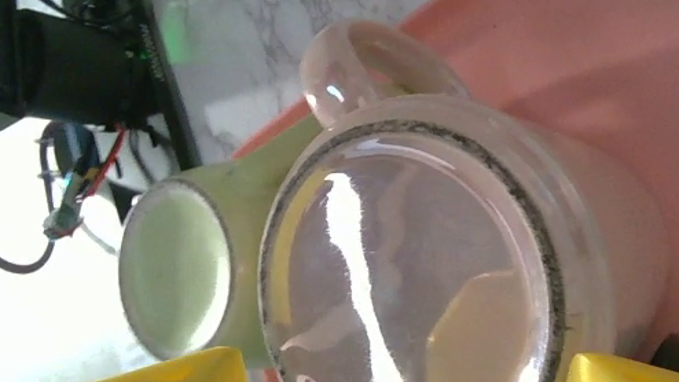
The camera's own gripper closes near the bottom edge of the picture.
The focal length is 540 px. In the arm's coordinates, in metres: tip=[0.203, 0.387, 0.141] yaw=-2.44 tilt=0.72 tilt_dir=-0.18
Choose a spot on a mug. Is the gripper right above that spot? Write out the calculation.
Mug: at (454, 246)
Going straight down, the gripper lands at: (447, 358)
Offset right in the picture ≈ 0.002 m
Offset up in the picture ≈ 0.023 m
Picture right, in the arm's axes = (cos(yaw), sin(yaw)) = (cos(-2.44), sin(-2.44)) = (-0.764, -0.645)
Picture up, in the arm's axes = (-sin(yaw), cos(yaw)) = (0.645, -0.764)
Move = offset right · picture right + offset up · picture up = 0.002 · (-0.764, -0.645) + 0.023 · (0.645, -0.764) = (0.013, -0.019) m
Target = tip + move = (0.203, 0.387) + (0.013, -0.019) = (0.216, 0.368) m
Length of the move = √(0.013² + (-0.019)²) = 0.023 m
Lined up (within 0.02 m)? 0.023 ≥ 0.02, so no
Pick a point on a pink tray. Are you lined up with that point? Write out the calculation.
Pink tray: at (661, 22)
Going straight down, the gripper lands at: (447, 358)
Offset right in the picture ≈ 0.034 m
Offset up in the picture ≈ 0.099 m
Picture right, in the arm's axes = (cos(yaw), sin(yaw)) = (cos(-2.44), sin(-2.44)) = (-0.764, -0.645)
Picture up, in the arm's axes = (-sin(yaw), cos(yaw)) = (0.645, -0.764)
Move = offset right · picture right + offset up · picture up = 0.034 · (-0.764, -0.645) + 0.099 · (0.645, -0.764) = (0.038, -0.098) m
Target = tip + move = (0.203, 0.387) + (0.038, -0.098) = (0.241, 0.289) m
Length of the move = √(0.038² + (-0.098)²) = 0.105 m
Lined up (within 0.02 m)? 0.105 ≥ 0.02, so no
